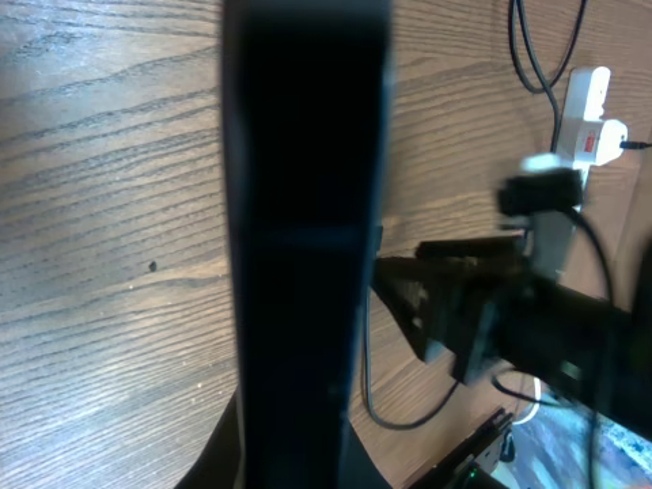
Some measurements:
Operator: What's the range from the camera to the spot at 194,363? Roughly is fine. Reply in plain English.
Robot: The spot at 194,363 sits 0.27 m from the camera.
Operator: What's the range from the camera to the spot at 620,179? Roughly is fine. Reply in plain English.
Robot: The spot at 620,179 sits 0.78 m from the camera.
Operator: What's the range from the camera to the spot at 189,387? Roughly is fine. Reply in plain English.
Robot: The spot at 189,387 sits 0.27 m from the camera.
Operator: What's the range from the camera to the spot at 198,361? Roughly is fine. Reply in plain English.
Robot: The spot at 198,361 sits 0.27 m from the camera.
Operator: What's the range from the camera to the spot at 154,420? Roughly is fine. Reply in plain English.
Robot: The spot at 154,420 sits 0.26 m from the camera.
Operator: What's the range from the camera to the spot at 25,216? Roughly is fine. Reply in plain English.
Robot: The spot at 25,216 sits 0.19 m from the camera.
